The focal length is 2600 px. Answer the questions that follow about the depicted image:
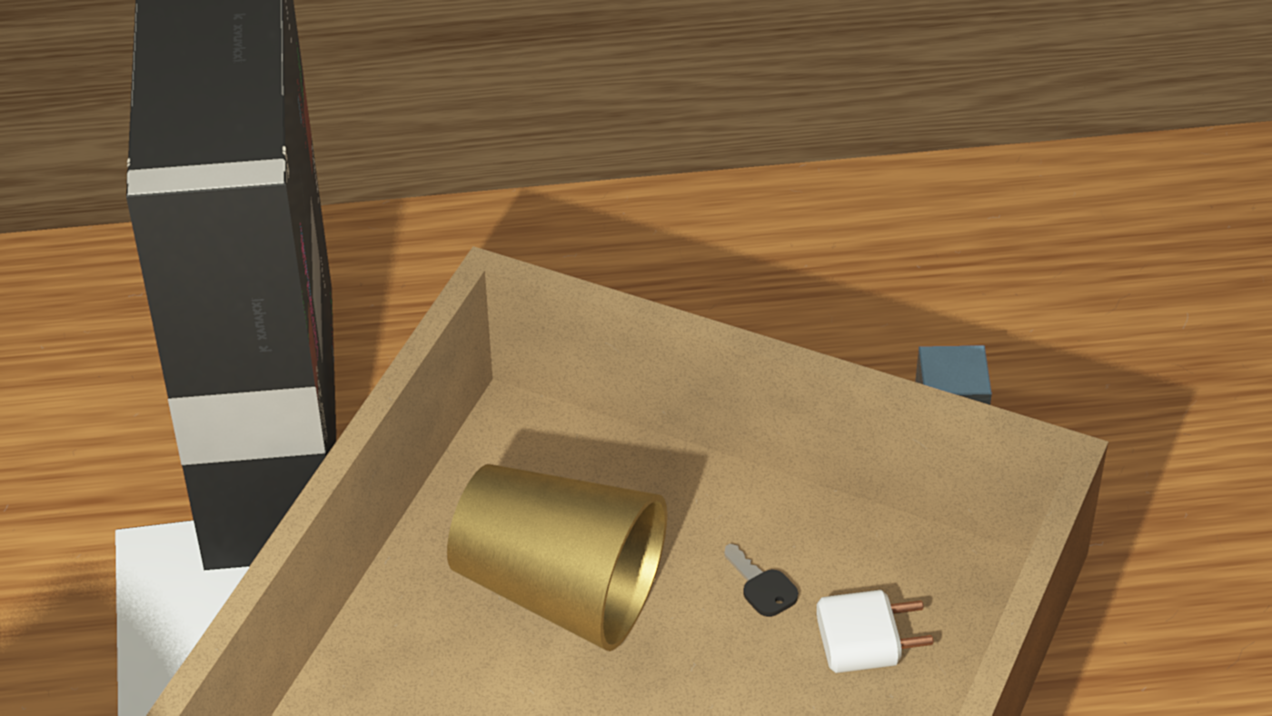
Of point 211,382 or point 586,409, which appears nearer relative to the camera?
point 211,382

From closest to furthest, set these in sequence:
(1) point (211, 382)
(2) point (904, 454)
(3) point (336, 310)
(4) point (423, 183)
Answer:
(1) point (211, 382)
(2) point (904, 454)
(3) point (336, 310)
(4) point (423, 183)

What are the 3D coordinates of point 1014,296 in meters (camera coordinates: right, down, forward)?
(0.184, -0.030, 1.267)

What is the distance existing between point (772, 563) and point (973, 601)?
0.293 ft

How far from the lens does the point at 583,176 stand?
101.89 inches

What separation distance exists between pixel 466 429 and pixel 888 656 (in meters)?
0.233

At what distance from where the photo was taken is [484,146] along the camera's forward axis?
8.596 ft

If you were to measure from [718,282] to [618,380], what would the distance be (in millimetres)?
109

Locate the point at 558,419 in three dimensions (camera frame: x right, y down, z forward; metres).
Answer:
(-0.036, 0.029, 1.210)

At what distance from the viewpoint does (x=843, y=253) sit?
1.289 metres

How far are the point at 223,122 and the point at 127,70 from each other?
1745 mm

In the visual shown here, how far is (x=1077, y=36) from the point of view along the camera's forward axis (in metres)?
2.730

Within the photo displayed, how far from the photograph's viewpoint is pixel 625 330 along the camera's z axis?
116.4cm

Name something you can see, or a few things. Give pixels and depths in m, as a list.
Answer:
- box [233, 260]: 1.016 m
- cup [561, 548]: 1.079 m

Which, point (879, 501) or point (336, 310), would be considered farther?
point (336, 310)

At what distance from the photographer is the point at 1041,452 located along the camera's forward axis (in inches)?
43.51

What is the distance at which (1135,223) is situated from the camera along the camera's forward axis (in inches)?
51.22

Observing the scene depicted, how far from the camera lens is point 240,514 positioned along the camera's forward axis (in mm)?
1125
